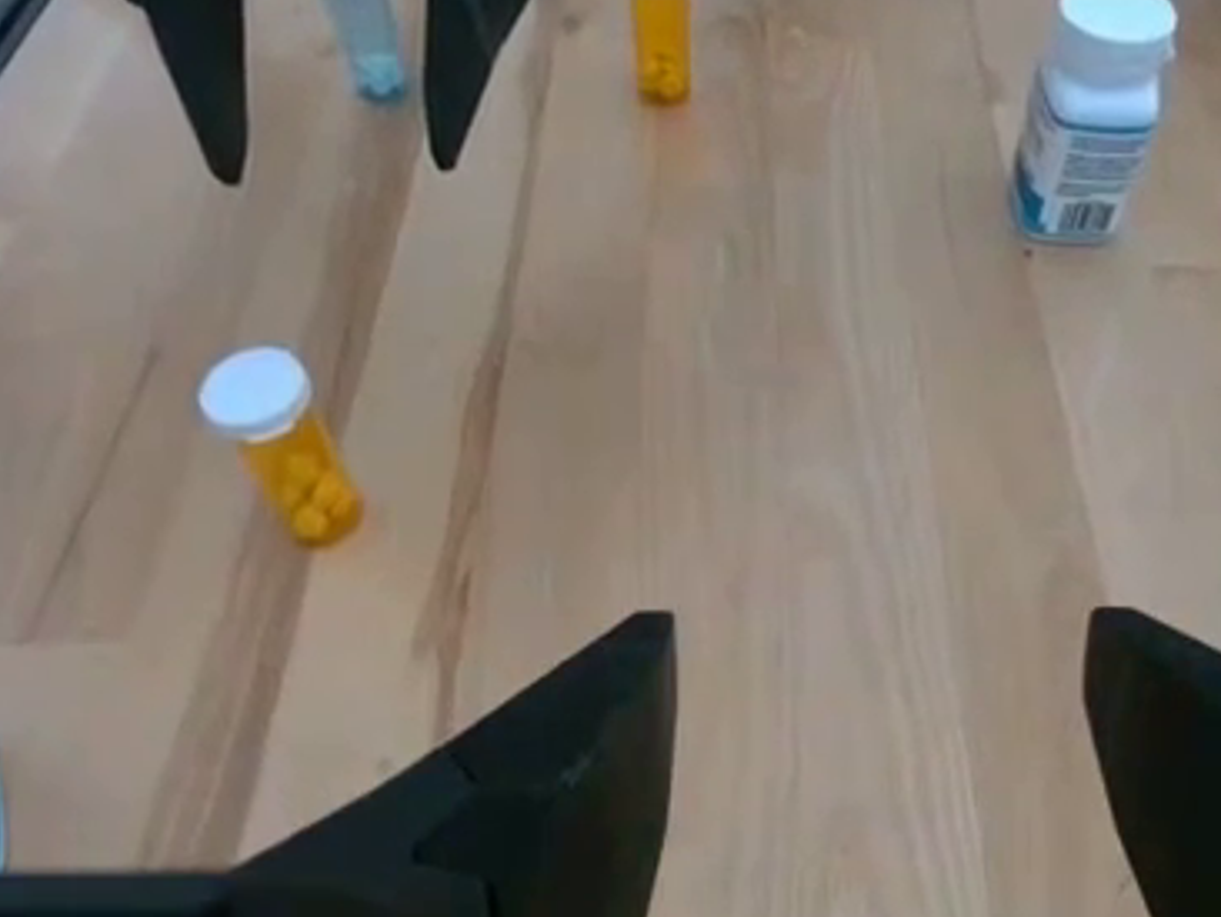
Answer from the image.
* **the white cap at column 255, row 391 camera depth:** 27.6 cm
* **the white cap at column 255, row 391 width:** 2.8 cm
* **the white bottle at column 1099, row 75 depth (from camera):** 35.6 cm
